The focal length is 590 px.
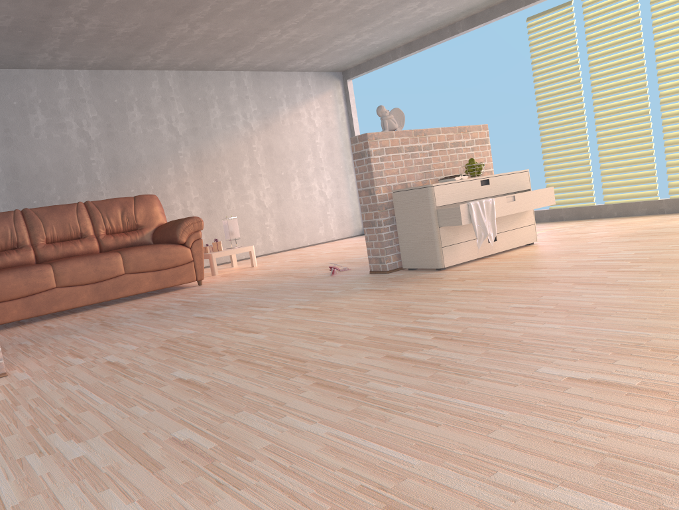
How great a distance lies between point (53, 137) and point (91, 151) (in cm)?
41

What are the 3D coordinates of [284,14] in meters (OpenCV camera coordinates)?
(-0.55, -2.36, 5.79)

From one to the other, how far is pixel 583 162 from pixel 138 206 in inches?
182

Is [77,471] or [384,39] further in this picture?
[384,39]

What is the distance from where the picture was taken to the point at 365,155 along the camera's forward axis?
4.39m

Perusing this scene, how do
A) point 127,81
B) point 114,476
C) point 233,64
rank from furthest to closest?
point 233,64, point 127,81, point 114,476

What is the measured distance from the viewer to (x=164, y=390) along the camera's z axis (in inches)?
87.8

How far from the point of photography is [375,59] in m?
8.22

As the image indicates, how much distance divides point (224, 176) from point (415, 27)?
3.00 meters

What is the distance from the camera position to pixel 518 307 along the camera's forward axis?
2677 mm

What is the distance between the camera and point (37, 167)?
631 centimetres

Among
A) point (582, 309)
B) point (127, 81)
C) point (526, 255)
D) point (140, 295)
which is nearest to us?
point (582, 309)

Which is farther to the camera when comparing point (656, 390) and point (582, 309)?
point (582, 309)

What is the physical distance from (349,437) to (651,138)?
17.2 feet

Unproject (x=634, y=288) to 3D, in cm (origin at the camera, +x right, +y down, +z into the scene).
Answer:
(136, 15, 270)

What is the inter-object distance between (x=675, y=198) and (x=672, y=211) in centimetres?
12

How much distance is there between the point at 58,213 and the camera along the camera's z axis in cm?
552

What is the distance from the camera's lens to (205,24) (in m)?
5.73

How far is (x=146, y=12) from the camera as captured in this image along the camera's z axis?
5.16 metres

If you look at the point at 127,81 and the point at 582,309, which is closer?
the point at 582,309

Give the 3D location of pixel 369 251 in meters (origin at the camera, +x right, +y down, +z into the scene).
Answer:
(0.23, -0.03, 4.55)

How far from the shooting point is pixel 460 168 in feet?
16.2

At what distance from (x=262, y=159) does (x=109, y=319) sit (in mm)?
4159
